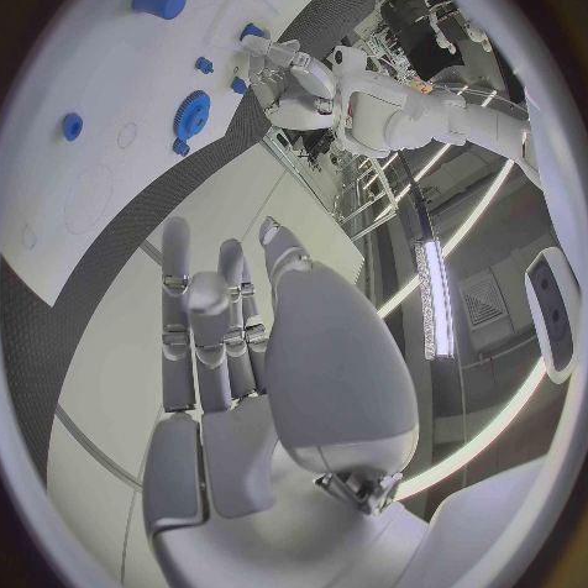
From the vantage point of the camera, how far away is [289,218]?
138.7cm

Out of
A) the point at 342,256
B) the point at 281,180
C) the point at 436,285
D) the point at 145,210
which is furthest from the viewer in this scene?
the point at 342,256

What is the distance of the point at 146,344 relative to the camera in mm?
842

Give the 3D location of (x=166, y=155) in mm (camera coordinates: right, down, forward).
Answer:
(-184, -163, 168)

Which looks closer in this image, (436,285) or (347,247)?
(436,285)

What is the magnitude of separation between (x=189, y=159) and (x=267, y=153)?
1.140m

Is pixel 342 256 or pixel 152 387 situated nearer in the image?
pixel 152 387

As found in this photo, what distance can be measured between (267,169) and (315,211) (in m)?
0.526

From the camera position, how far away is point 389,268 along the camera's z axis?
2.503 meters

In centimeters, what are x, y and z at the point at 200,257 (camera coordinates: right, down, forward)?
(-67.9, -21.4, 109.9)

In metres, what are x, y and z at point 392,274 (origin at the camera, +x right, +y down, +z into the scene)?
(1.581, -0.245, 2.437)

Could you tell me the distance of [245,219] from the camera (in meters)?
1.230

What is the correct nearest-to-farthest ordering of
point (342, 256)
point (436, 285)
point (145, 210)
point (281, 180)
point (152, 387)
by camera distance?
point (145, 210) < point (436, 285) < point (152, 387) < point (281, 180) < point (342, 256)

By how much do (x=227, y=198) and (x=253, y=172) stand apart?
0.266m

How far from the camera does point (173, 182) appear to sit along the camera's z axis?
25.2 centimetres

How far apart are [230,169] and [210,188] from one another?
0.613ft

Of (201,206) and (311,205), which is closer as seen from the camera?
(201,206)

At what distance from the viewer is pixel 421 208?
575 millimetres

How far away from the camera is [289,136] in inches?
65.24

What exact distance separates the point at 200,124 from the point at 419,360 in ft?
8.444

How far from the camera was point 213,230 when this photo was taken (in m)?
1.110

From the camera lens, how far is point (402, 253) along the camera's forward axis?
7.818 feet

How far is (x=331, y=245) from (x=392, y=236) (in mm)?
1727
